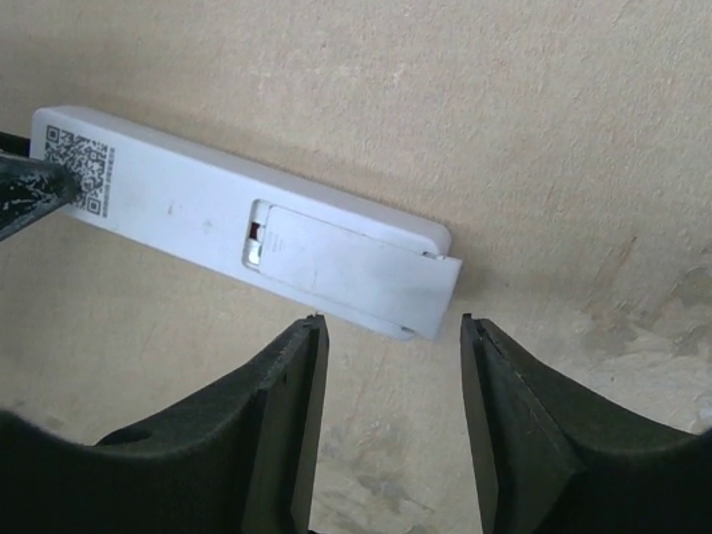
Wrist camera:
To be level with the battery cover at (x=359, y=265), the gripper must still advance 3.2cm.
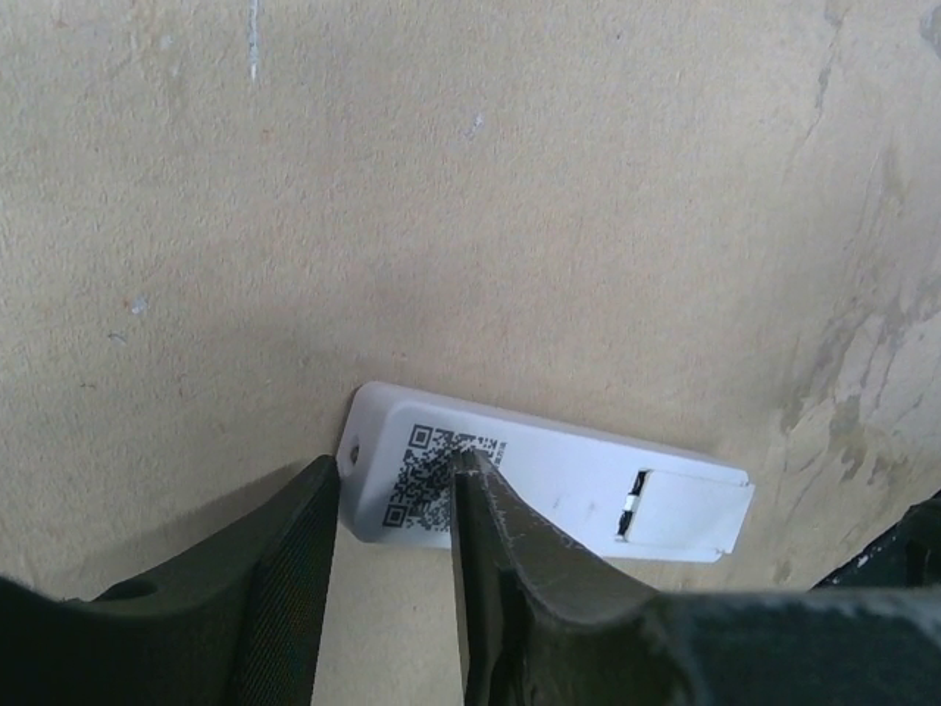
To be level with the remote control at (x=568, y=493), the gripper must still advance 0.9cm.
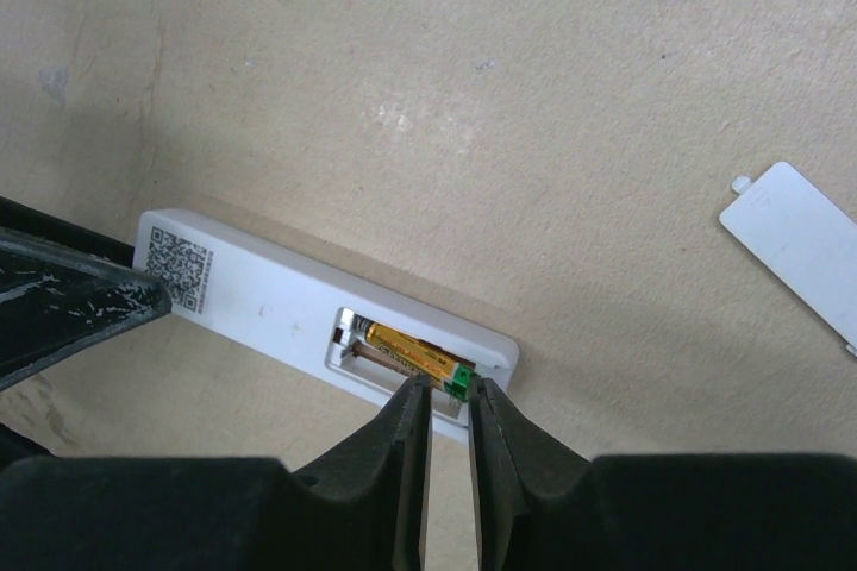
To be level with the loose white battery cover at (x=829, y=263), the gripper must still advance 2.5cm.
